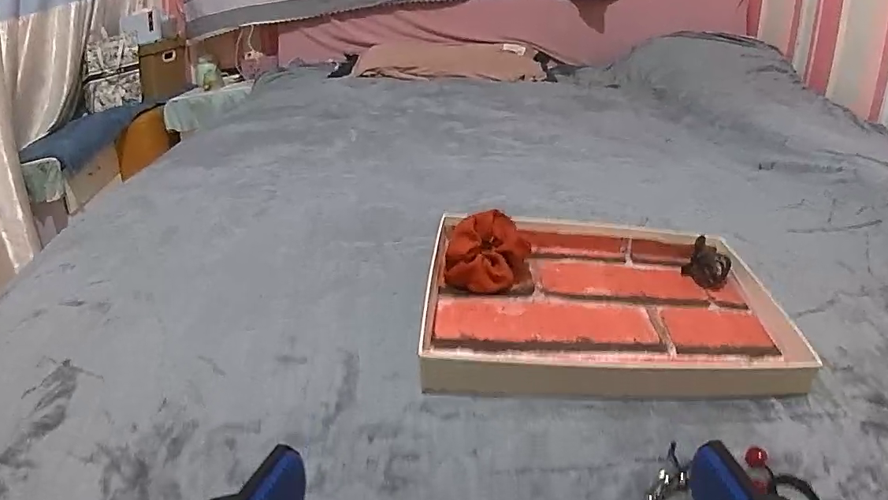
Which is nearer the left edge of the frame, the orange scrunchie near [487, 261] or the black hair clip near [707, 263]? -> the orange scrunchie
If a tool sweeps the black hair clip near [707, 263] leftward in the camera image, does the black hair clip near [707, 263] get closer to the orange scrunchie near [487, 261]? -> yes
